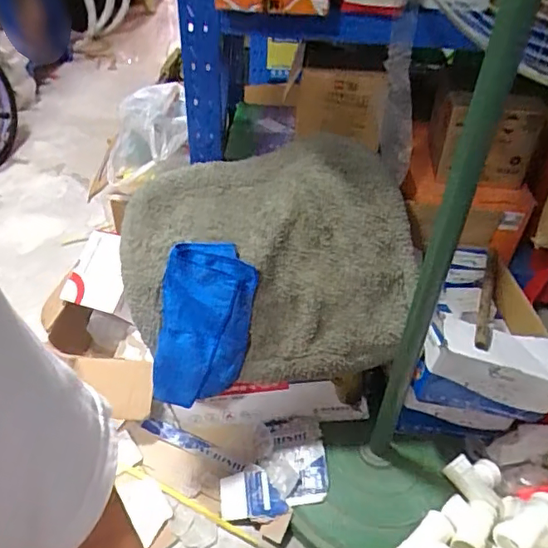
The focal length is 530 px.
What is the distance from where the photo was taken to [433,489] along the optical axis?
1015 millimetres

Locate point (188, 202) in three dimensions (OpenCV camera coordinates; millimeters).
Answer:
(-154, -129, 943)

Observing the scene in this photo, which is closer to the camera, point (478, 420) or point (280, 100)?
point (478, 420)

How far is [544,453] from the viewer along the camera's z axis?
1032 millimetres

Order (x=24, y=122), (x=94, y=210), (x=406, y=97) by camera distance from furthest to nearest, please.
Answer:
(x=24, y=122) > (x=94, y=210) > (x=406, y=97)

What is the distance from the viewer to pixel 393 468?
1051mm

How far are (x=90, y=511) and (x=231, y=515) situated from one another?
0.808 metres

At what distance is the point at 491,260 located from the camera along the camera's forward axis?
43.96 inches

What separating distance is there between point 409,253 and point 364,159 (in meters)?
0.200

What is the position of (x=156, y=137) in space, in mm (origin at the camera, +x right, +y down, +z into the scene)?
(-265, -308, 1186)

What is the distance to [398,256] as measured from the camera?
97.2cm

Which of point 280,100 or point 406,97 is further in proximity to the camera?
point 280,100

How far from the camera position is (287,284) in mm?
943

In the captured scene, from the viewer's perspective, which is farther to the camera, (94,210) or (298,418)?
(94,210)

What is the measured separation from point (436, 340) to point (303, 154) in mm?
408

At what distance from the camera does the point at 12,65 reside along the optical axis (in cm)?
168.6

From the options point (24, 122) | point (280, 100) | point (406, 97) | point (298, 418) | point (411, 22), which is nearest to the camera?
point (411, 22)

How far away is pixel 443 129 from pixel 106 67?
156.0 centimetres

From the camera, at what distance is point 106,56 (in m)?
2.119

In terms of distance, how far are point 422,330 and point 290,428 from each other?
41.1 centimetres

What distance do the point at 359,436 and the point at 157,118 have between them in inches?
32.82

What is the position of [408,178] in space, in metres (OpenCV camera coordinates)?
(0.268, -0.189, 1.042)

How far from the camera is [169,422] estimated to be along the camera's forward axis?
1132mm
